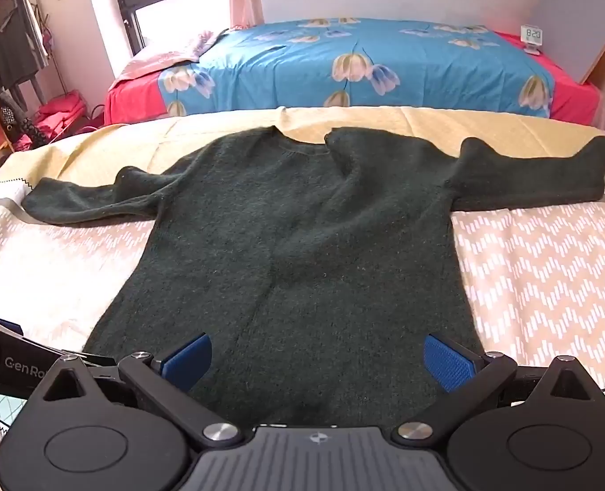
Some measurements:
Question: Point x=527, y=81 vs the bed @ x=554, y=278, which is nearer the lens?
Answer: The bed @ x=554, y=278 is nearer.

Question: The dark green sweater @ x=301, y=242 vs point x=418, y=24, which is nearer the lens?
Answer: The dark green sweater @ x=301, y=242 is nearer.

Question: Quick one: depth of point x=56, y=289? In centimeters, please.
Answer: Estimated at 37.0 cm.

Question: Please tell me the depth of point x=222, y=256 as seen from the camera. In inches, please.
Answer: It's 14.2 in away.

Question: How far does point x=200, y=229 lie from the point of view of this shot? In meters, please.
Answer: I'd estimate 0.395 m.

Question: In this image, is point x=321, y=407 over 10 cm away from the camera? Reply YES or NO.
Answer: YES

